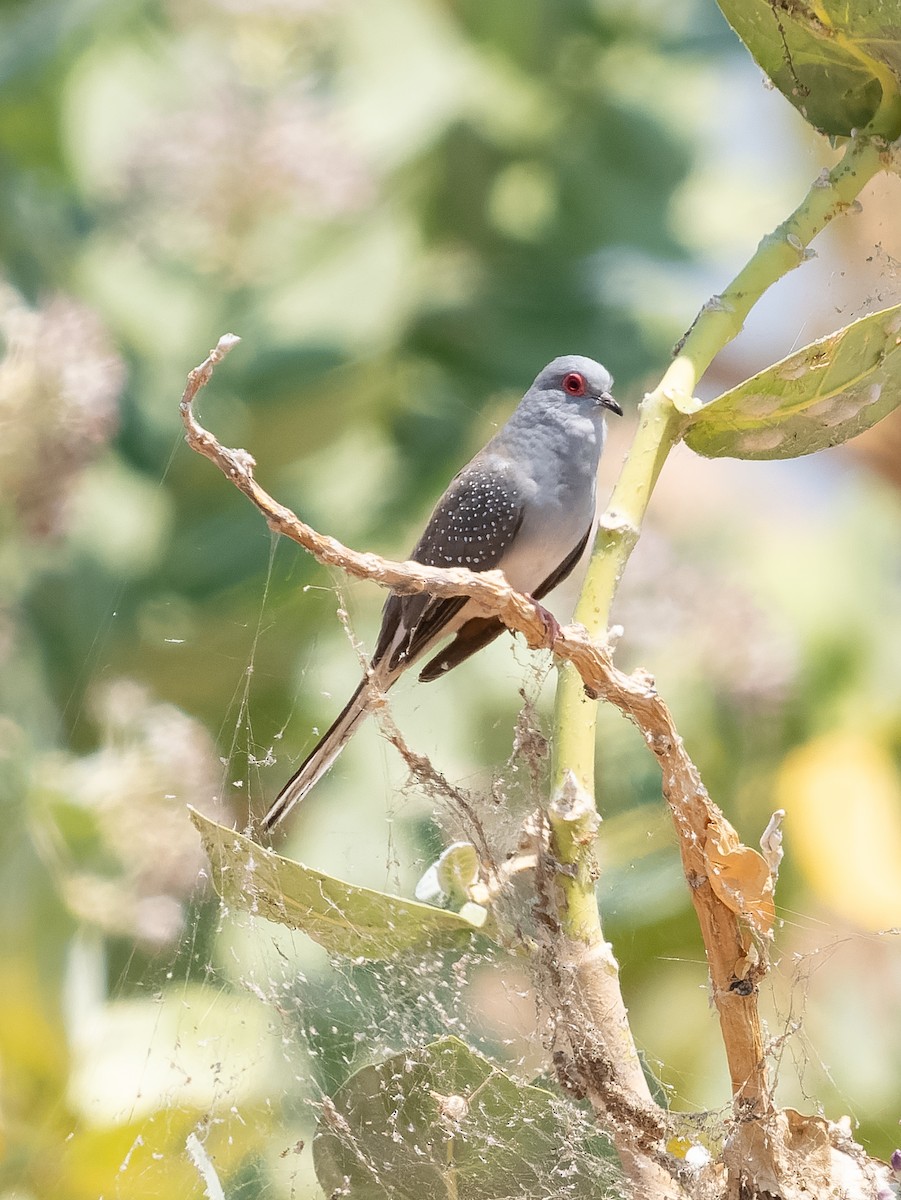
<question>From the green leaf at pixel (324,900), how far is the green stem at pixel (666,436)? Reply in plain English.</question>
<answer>The direct distance between the green leaf at pixel (324,900) and the green stem at pixel (666,436) works out to 21.3 cm.</answer>
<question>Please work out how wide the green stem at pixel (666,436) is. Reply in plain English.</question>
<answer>The green stem at pixel (666,436) has a width of 1.3 cm.</answer>
